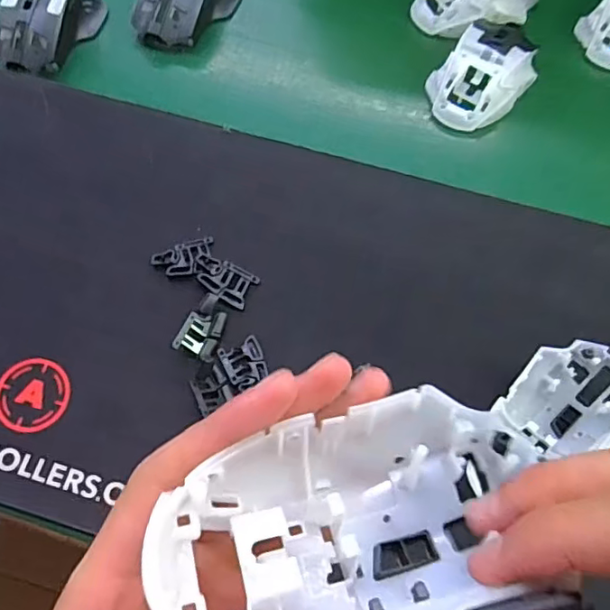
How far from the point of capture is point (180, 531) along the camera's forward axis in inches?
5.90

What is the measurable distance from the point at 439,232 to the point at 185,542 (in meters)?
0.330

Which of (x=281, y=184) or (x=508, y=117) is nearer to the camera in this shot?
(x=281, y=184)

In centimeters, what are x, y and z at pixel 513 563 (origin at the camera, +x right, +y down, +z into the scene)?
(5.0, 6.2, 13.7)

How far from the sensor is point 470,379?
0.372 meters

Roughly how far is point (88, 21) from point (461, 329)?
0.403m

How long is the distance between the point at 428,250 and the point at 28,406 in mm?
293

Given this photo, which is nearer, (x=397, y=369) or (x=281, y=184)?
(x=397, y=369)

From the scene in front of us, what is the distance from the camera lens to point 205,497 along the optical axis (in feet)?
0.511

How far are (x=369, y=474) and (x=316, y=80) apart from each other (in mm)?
388

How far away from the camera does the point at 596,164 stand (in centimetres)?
46.6

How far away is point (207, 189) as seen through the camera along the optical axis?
0.422 m

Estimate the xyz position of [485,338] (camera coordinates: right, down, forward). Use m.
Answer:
(0.120, 0.023, 0.387)

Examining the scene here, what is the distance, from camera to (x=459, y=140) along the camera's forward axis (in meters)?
0.468

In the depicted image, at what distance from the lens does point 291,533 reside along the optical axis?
0.172 metres

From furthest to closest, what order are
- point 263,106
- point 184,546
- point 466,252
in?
1. point 263,106
2. point 466,252
3. point 184,546

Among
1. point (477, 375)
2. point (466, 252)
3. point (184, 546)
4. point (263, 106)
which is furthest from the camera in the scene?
point (263, 106)

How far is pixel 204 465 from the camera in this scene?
0.155m

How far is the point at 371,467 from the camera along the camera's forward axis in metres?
0.183

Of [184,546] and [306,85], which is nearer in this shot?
[184,546]

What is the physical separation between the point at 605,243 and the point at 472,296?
0.110 metres

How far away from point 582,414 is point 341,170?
0.242m

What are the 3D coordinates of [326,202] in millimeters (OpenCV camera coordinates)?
(16, -76, 434)
